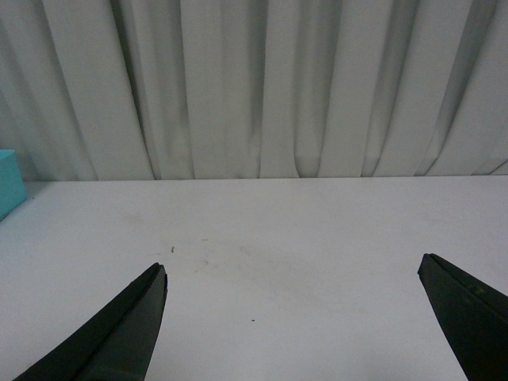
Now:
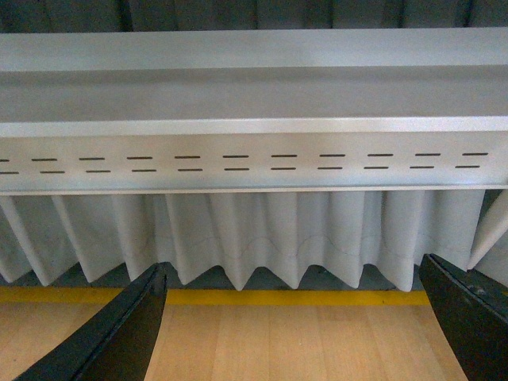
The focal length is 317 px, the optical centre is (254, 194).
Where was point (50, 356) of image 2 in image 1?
on the gripper
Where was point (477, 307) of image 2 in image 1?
on the gripper
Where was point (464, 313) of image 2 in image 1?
on the gripper
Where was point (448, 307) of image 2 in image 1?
on the gripper
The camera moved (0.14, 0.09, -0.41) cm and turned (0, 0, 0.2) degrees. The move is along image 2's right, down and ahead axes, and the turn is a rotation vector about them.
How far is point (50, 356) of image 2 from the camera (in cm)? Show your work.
Match in image 1: it moves with the camera, so can't triangulate
Depth by eye: about 6.4 cm
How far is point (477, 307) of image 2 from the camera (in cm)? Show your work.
Match in image 1: it moves with the camera, so can't triangulate
Depth by eye: about 7.5 cm
